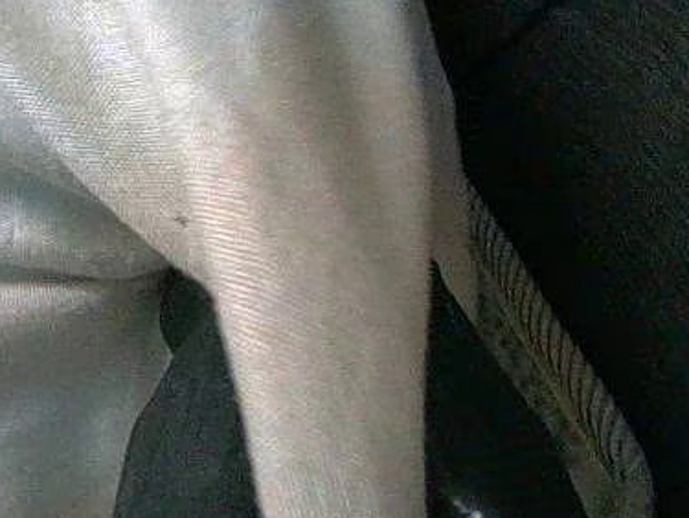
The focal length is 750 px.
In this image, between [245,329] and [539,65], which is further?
[539,65]

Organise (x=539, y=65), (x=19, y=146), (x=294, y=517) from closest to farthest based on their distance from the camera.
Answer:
(x=294, y=517) < (x=19, y=146) < (x=539, y=65)

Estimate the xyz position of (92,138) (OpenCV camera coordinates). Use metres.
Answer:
(-0.024, -0.012, 0.070)

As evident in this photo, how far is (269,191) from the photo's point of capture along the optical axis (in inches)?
2.35

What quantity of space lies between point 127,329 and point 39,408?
0.045 ft

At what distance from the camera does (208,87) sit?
0.063 metres

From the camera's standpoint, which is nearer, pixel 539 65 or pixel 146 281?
pixel 146 281

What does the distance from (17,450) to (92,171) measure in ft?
0.115

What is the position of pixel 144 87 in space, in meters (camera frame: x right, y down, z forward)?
(-0.018, -0.016, 0.066)

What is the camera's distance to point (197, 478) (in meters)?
0.057

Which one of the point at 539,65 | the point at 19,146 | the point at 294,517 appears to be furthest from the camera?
the point at 539,65

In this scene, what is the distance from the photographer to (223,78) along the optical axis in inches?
2.51

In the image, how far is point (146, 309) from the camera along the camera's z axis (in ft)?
0.282

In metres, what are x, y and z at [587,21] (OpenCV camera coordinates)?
(0.069, -0.069, 0.225)

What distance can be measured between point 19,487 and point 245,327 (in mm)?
43

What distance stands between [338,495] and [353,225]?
0.068 ft

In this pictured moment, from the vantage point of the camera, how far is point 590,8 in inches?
8.78

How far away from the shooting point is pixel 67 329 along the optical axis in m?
0.083

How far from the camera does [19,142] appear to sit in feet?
0.259

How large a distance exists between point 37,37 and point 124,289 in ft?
0.096

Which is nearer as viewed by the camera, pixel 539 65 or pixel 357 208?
pixel 357 208

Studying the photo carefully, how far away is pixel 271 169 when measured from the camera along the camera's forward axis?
0.060 meters
